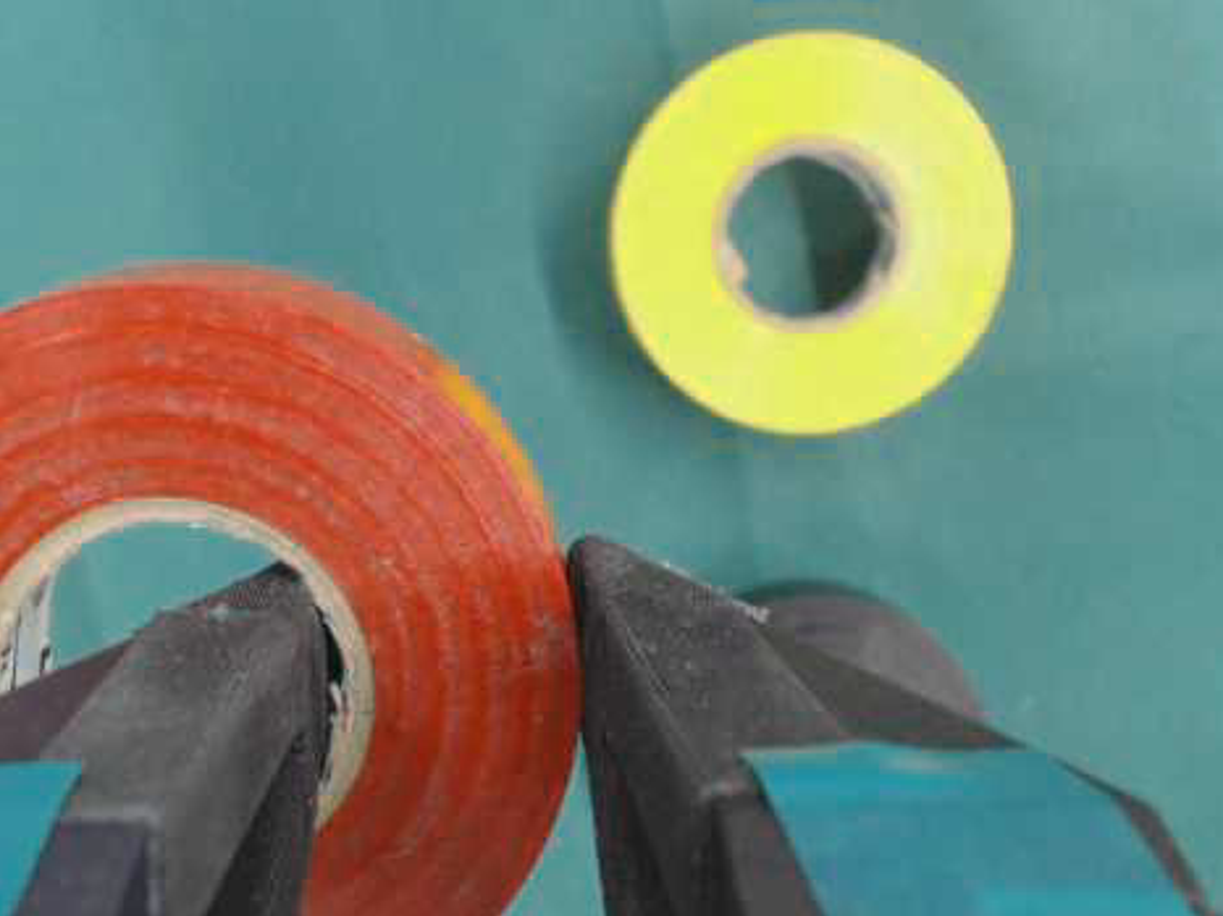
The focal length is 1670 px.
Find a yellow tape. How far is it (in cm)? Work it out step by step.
Position in the image: (854, 103)
Opposite edges: (612, 232), (1011, 232)
Size in the image = 1011 - 612 = 399 px
Physical size ~ 7.5 cm
Distance from the camera = focal length * physical size / size in the image = 1670 * 7.5 / 399 = 31.4 cm
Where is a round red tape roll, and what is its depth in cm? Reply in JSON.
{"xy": [253, 392], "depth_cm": 13.4}
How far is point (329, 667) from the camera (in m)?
0.150
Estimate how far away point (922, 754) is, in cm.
9.4
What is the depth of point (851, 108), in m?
0.314
